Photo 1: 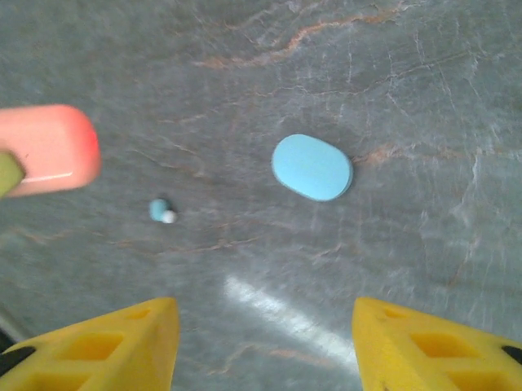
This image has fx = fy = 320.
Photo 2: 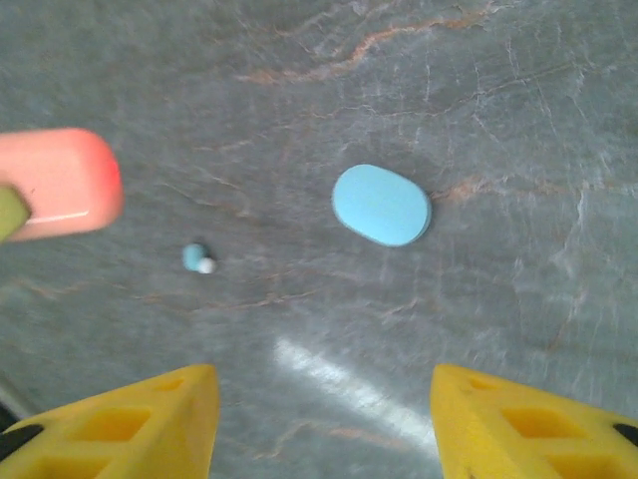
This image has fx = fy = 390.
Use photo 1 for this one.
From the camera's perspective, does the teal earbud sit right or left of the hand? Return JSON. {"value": "left"}
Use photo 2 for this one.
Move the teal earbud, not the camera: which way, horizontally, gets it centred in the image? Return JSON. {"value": "right"}
